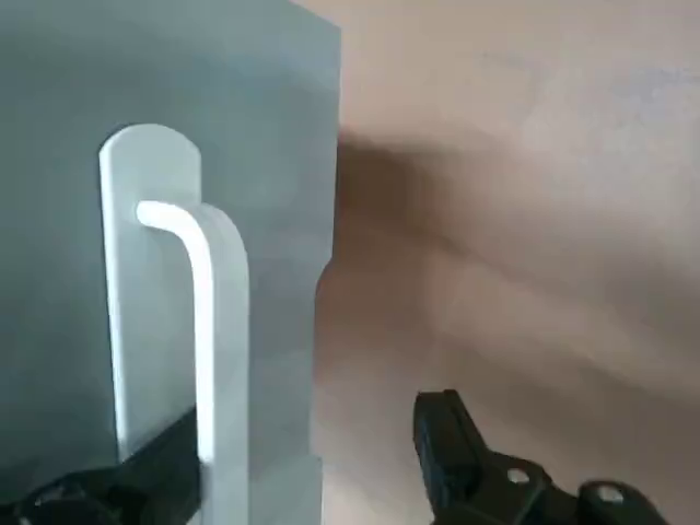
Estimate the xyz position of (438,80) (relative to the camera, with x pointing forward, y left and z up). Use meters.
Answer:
(0.318, -0.064, 0.141)

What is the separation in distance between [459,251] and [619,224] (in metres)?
0.11

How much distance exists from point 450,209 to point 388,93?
0.11 metres

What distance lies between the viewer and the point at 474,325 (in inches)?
12.79

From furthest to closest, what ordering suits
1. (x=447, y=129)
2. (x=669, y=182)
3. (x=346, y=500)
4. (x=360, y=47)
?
(x=346, y=500) > (x=360, y=47) > (x=447, y=129) > (x=669, y=182)

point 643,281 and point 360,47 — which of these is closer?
point 643,281

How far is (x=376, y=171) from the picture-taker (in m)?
0.36

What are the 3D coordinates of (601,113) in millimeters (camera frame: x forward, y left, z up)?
(259, -153, 95)

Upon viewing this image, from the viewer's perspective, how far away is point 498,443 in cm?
32.6

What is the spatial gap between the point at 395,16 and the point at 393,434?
13.97 inches

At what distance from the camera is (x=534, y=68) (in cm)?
27.7

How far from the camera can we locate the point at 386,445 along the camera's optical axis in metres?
0.39

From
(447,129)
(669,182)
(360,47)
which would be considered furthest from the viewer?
(360,47)

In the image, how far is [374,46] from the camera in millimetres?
346

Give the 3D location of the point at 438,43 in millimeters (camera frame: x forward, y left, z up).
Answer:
(313, -63, 167)

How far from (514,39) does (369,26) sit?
123 mm

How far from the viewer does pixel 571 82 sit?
26.6 centimetres

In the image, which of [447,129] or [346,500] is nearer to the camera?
[447,129]

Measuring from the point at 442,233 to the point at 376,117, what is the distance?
0.11 meters

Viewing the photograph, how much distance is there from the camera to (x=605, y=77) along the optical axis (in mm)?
255

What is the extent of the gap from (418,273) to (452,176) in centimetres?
8.2

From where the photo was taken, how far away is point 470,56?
0.986 ft
